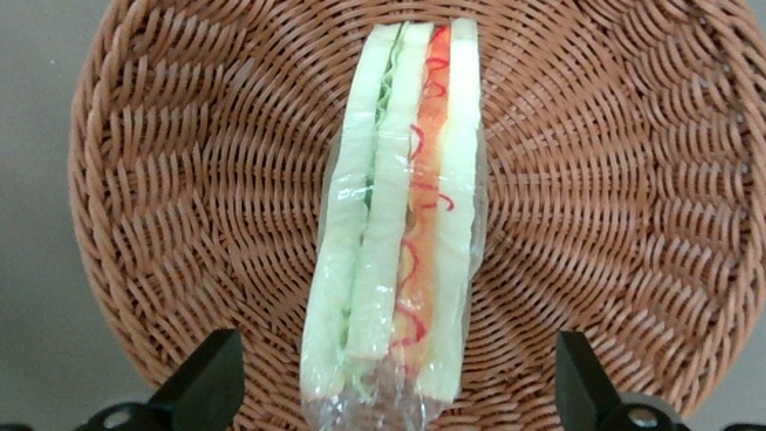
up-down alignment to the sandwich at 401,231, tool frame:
3.2 cm up
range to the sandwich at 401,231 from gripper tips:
3.3 cm
